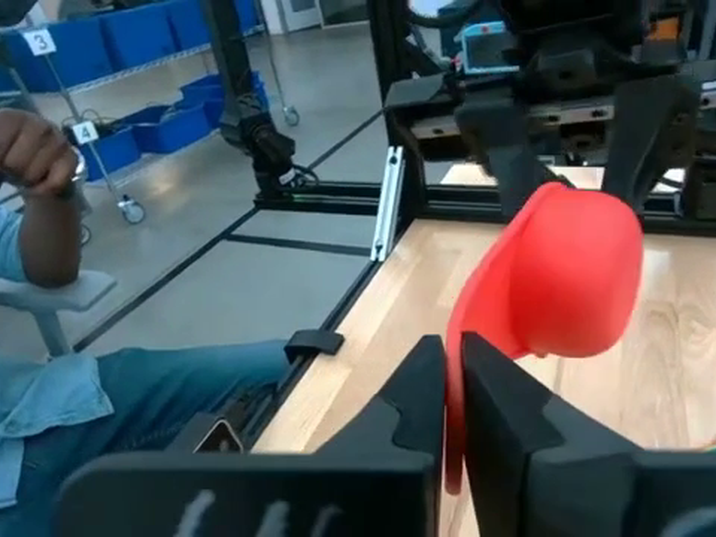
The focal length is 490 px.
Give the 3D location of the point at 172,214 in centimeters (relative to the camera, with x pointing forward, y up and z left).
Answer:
(309.0, 33.7, 114.4)

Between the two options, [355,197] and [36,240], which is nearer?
[355,197]

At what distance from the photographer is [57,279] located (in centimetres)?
85.3

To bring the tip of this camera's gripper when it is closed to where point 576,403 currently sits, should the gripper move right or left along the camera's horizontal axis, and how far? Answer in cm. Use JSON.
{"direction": "right", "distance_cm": 15.7}

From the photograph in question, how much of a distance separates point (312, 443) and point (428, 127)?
27.5 cm

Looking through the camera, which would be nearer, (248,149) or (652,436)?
(652,436)

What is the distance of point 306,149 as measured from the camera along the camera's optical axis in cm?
337.5

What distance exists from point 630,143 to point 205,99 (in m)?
3.675

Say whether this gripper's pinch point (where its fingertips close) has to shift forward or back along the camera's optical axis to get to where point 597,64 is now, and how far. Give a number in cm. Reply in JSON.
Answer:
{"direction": "forward", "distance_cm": 8.9}

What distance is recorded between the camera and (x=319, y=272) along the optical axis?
86.08 inches

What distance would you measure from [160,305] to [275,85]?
2.733m

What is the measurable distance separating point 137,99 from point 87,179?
0.808 m

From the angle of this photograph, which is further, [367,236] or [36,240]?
[367,236]

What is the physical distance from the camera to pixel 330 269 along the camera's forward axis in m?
2.190

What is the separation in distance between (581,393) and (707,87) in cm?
26.8

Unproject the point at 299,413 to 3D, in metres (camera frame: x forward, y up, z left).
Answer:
(0.432, -0.129, 0.051)

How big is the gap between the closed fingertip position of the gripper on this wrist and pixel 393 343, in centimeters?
37.7

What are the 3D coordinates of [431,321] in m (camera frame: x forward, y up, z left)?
(0.495, -0.055, -0.077)

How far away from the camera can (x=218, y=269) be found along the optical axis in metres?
2.404

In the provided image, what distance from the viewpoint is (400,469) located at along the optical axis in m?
0.035

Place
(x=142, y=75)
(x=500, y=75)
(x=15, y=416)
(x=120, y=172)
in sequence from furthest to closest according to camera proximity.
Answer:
(x=142, y=75)
(x=120, y=172)
(x=15, y=416)
(x=500, y=75)

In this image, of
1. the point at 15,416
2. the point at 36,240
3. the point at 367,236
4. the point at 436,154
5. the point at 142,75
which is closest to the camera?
the point at 436,154

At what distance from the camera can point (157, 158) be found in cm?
322.2

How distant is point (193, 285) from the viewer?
2.320 metres

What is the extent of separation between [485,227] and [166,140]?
2989 mm

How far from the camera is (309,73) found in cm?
508.8

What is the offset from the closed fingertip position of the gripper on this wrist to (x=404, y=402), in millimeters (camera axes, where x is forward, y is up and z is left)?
(-36, -1, 12)
